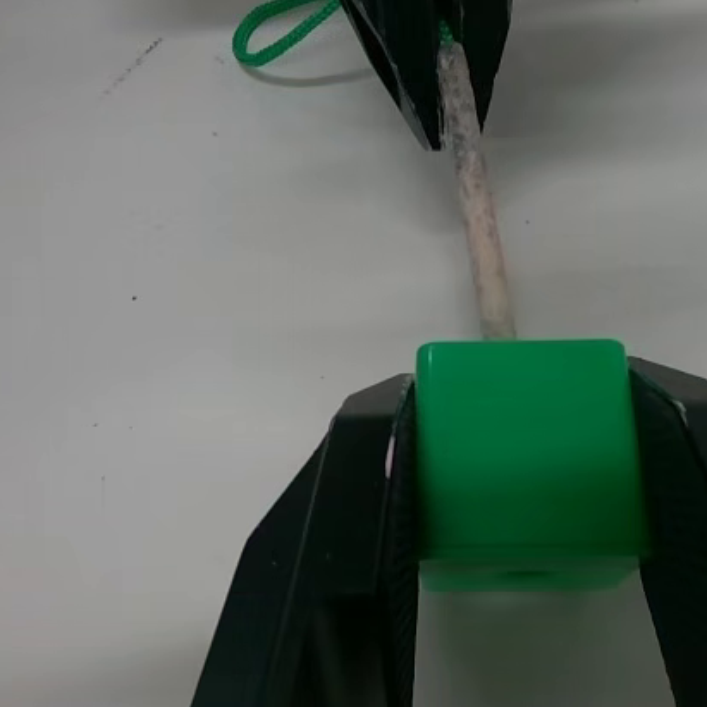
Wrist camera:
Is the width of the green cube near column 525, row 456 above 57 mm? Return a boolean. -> false
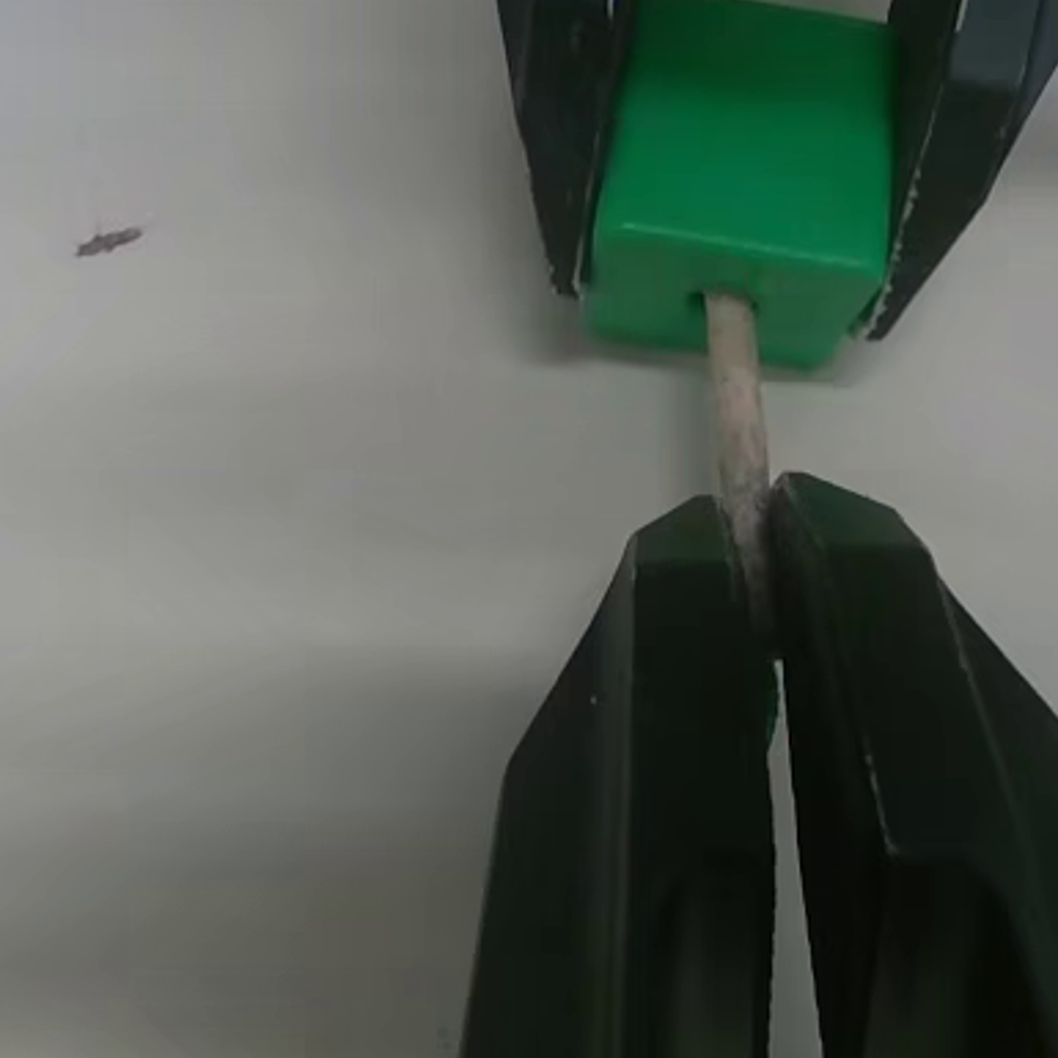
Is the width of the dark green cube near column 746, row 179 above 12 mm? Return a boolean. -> true
